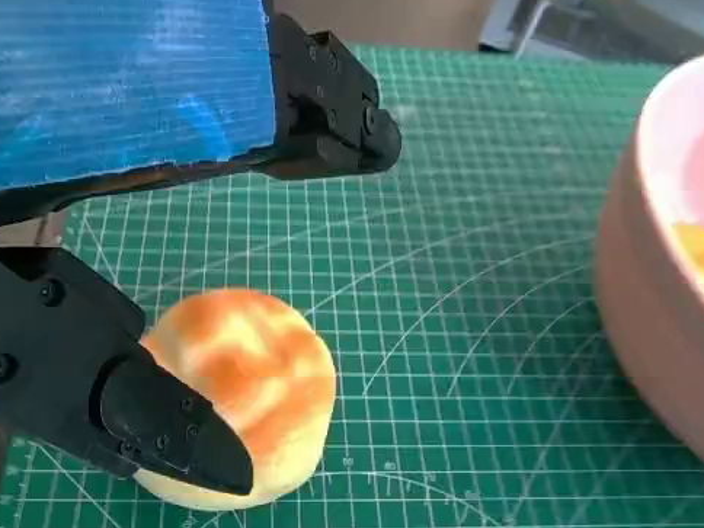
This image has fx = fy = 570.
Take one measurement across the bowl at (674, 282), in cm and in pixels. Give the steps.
Physical size ~ 13.2 cm
Edge pixels: (671, 72), (671, 431)
Size in the image = 431 - 72 = 359 px
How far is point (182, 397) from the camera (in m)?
0.100
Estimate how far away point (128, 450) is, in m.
0.090
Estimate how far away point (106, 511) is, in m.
0.197
